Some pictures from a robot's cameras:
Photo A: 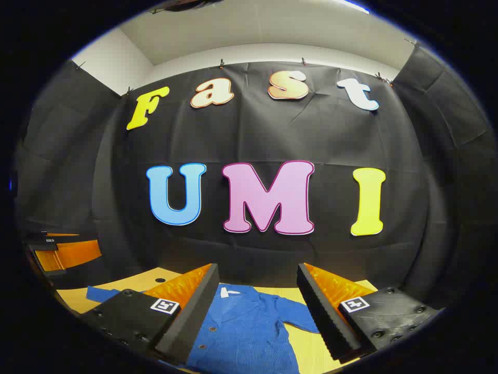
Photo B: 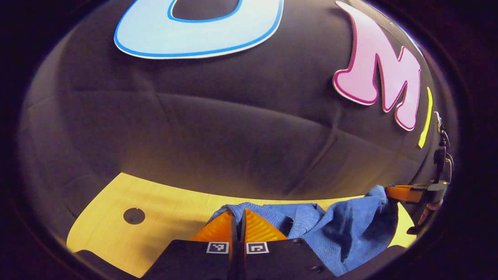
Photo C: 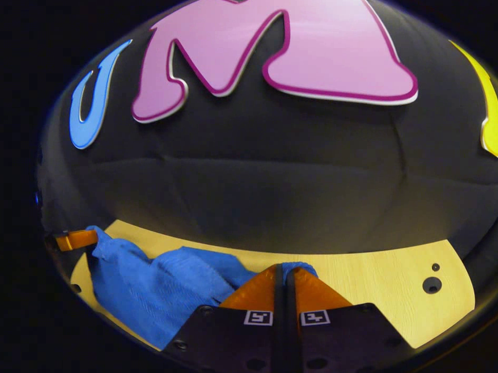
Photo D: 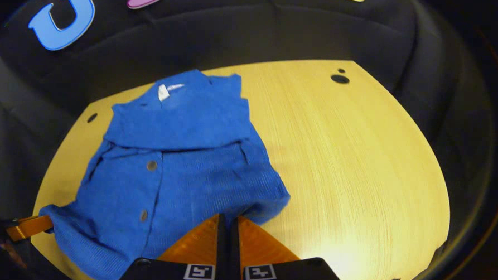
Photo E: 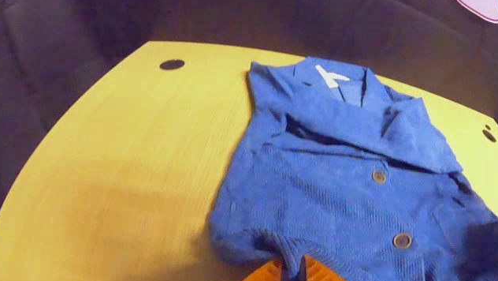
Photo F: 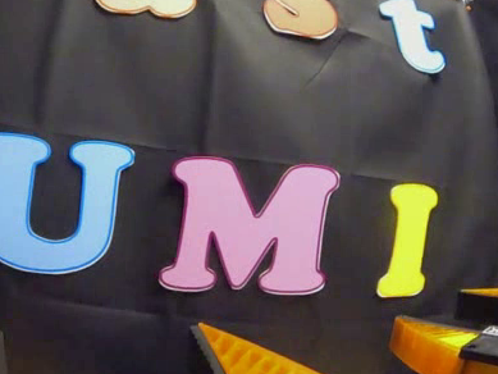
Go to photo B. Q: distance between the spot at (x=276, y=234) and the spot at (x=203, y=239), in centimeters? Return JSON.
{"result_cm": 4.8}
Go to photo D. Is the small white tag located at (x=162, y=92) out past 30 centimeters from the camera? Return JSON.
{"result": true}
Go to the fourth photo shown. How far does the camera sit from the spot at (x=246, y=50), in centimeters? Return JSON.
{"result_cm": 50.9}
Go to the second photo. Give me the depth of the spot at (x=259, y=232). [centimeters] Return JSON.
{"result_cm": 8.0}
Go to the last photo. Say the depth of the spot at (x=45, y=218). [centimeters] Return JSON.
{"result_cm": 67.6}
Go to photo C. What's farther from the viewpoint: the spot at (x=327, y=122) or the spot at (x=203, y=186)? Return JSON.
{"result": "spot at (x=203, y=186)"}
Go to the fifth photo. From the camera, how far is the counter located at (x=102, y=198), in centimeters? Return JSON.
{"result_cm": 26.3}
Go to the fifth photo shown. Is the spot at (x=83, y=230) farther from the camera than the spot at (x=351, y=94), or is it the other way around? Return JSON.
{"result": "spot at (x=351, y=94)"}
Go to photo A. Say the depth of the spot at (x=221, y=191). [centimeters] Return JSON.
{"result_cm": 66.9}
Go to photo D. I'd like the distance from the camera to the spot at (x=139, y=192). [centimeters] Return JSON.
{"result_cm": 25.0}
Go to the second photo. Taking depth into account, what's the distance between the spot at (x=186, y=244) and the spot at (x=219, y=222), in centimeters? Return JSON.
{"result_cm": 4.0}
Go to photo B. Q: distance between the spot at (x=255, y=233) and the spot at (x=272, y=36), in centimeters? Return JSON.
{"result_cm": 19.4}
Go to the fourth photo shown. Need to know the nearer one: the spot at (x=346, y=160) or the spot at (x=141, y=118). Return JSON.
{"result": "spot at (x=346, y=160)"}
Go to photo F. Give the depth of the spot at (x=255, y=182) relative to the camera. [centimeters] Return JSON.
{"result_cm": 80.9}
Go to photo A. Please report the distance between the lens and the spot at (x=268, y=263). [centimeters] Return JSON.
{"result_cm": 61.9}
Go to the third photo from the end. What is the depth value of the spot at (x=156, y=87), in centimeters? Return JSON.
{"result_cm": 50.7}
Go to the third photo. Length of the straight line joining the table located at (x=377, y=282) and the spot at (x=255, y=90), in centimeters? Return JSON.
{"result_cm": 41.5}
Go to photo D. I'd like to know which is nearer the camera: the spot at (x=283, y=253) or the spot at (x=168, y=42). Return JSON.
{"result": "spot at (x=283, y=253)"}
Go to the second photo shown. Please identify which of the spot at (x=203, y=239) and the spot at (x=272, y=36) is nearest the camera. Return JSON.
{"result": "spot at (x=203, y=239)"}
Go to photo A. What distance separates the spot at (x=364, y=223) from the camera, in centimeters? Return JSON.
{"result_cm": 55.2}
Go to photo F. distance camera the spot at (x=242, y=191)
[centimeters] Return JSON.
{"result_cm": 79.9}
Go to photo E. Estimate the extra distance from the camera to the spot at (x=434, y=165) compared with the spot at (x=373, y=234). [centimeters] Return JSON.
{"result_cm": 7.9}
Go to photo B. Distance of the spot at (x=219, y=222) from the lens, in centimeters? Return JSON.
{"result_cm": 9.3}
